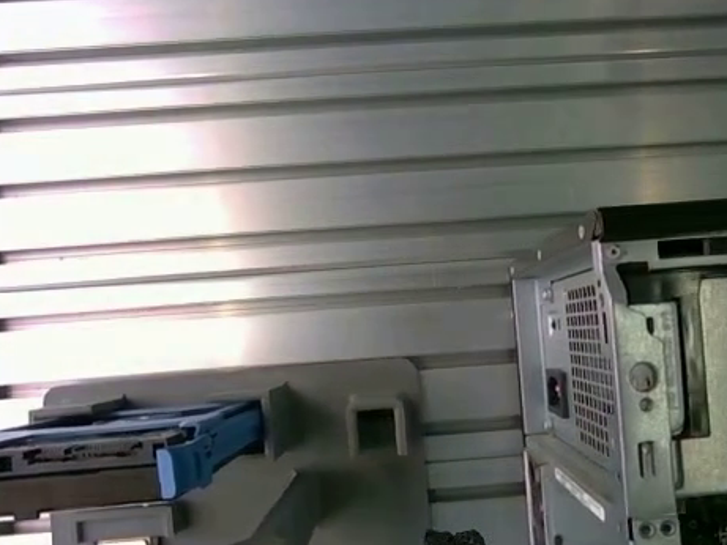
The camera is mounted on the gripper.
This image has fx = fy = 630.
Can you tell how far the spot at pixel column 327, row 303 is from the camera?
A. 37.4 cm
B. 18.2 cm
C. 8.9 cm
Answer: A
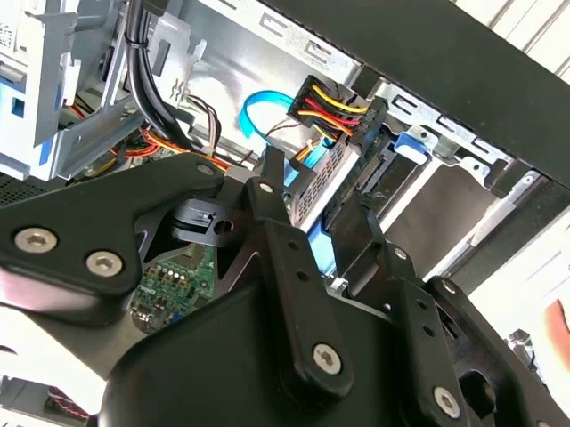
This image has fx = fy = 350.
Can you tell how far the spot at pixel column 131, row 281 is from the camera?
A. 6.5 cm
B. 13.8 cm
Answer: A
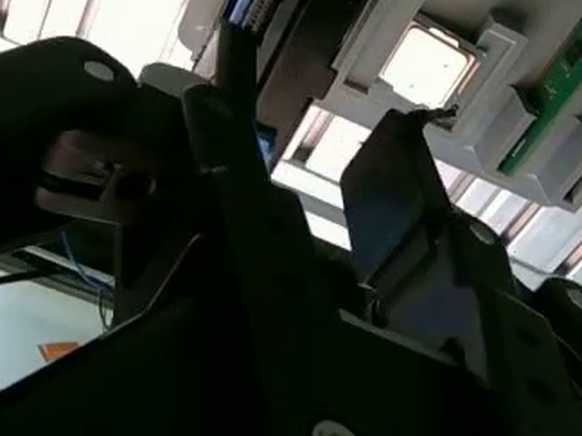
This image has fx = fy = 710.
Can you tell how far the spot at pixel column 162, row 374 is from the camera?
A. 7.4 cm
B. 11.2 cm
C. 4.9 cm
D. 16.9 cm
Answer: A
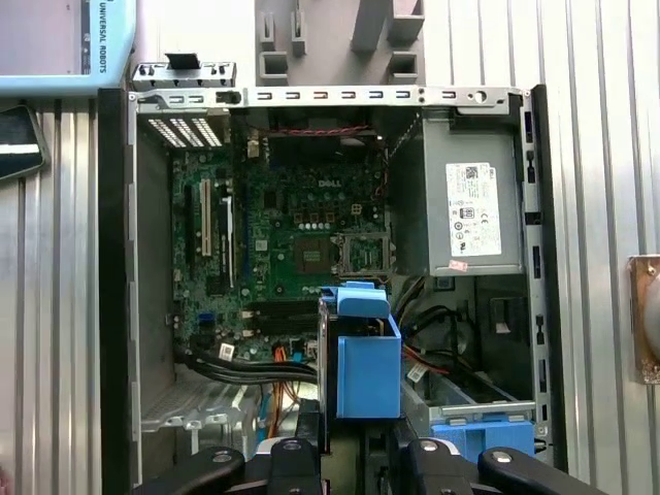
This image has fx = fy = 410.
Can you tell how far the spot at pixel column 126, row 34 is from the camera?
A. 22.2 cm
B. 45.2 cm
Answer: B
